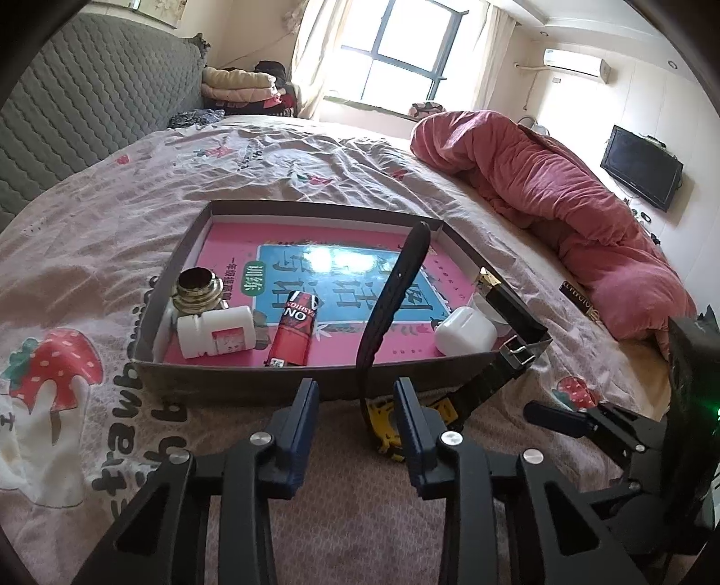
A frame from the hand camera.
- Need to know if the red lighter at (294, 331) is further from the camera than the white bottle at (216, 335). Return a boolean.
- True
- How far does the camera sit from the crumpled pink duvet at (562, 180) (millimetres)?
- The depth is 464 millimetres.
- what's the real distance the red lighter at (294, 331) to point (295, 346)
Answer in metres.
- Close to 0.012 metres.
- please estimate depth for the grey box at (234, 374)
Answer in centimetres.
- The depth is 12.1 centimetres.
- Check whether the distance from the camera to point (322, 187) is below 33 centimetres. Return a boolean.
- False
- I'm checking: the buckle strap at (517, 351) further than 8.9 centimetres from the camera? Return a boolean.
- True
